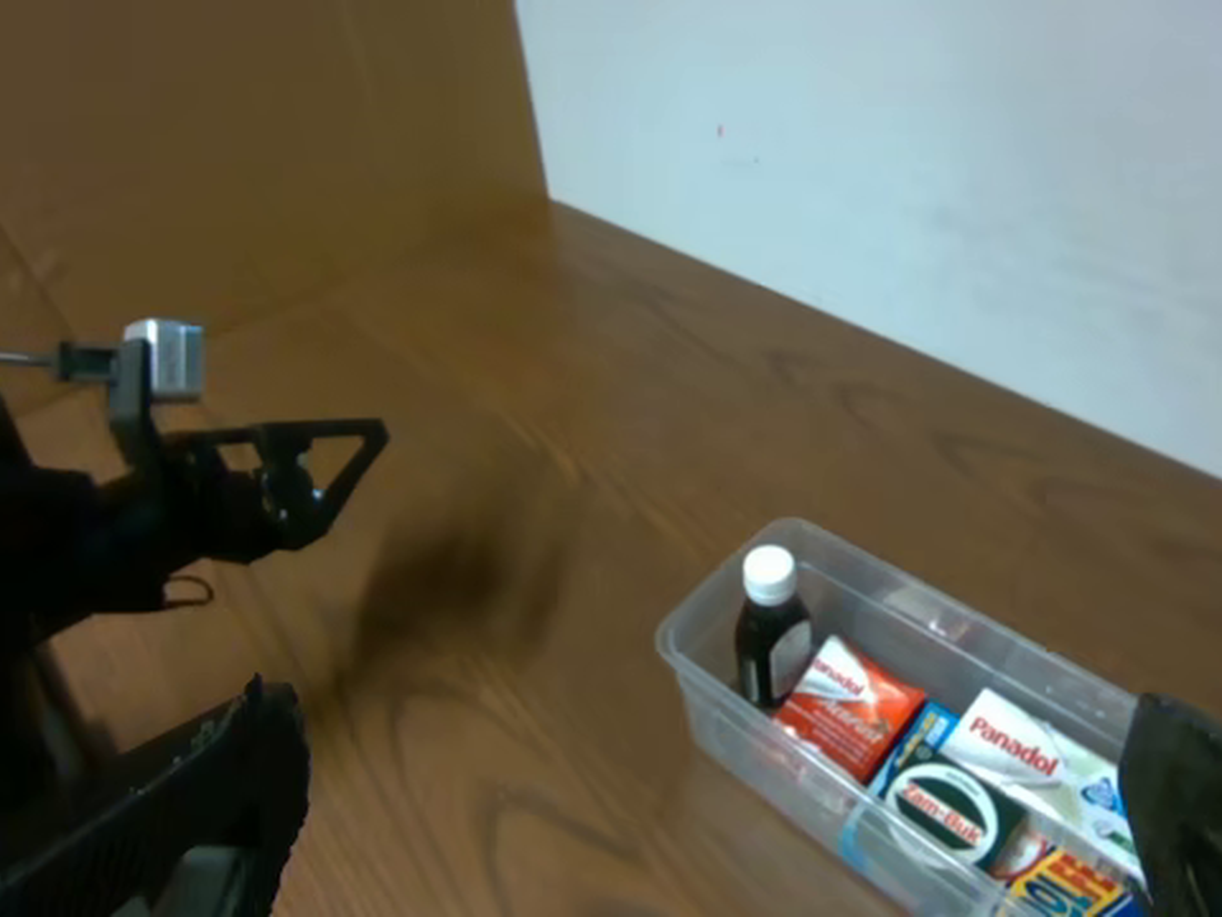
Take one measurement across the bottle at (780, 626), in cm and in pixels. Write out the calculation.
Physical size ≈ 4.6 cm
Edges: (737, 626), (810, 626)
Size in the image = 810 - 737 = 73 px
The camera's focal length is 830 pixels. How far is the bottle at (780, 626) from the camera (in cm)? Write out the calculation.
Depth = focal length × physical size / size in the image = 830 × 4.6 / 73 = 52.3 cm
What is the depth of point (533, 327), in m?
0.930
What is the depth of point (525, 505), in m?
0.703
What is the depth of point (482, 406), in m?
0.819
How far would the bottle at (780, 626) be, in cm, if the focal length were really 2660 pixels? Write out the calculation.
Depth = focal length × physical size / size in the image = 2660 × 4.6 / 73 = 167.6 cm
